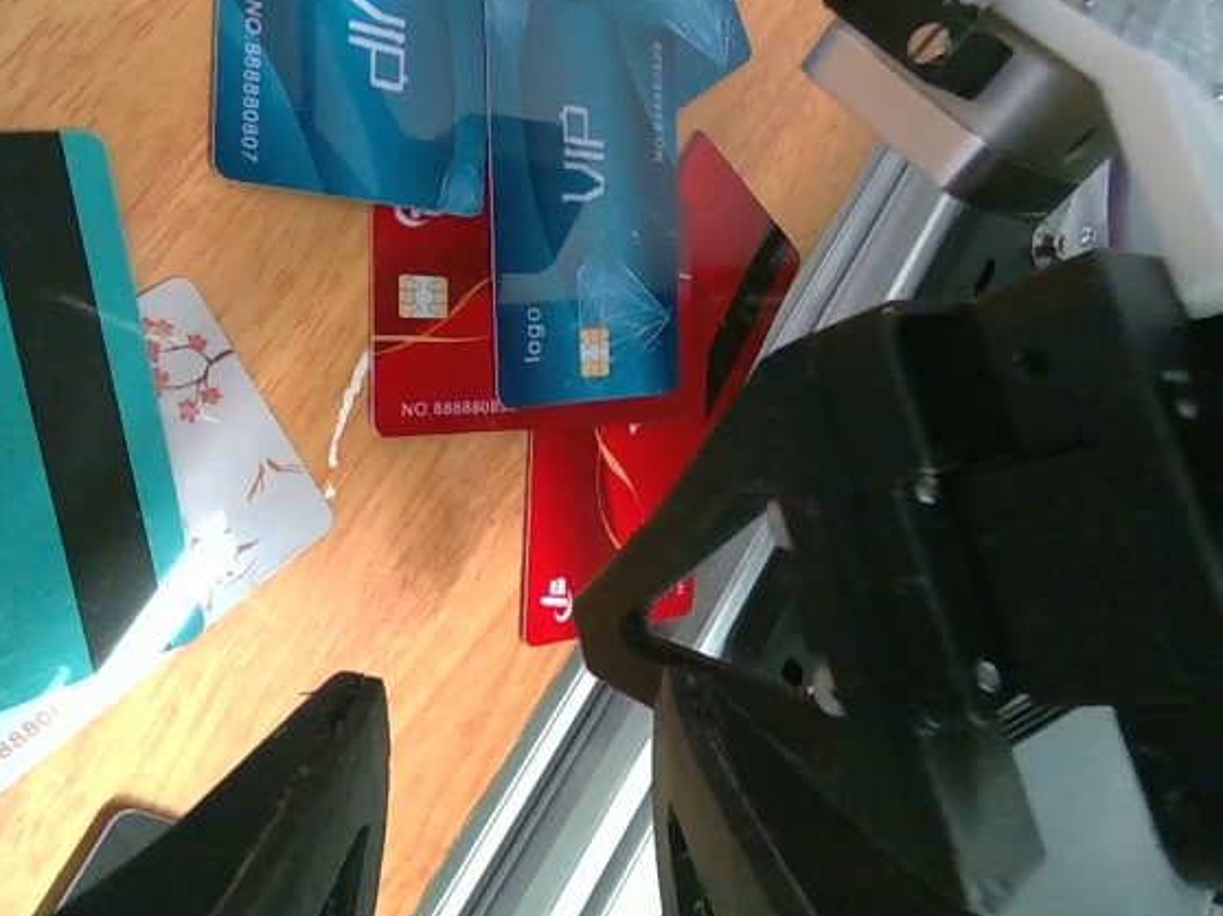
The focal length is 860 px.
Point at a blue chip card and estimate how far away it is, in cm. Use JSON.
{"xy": [581, 115], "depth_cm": 18.9}
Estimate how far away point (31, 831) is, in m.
0.138
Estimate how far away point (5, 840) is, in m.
0.136
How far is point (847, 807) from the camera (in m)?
0.102
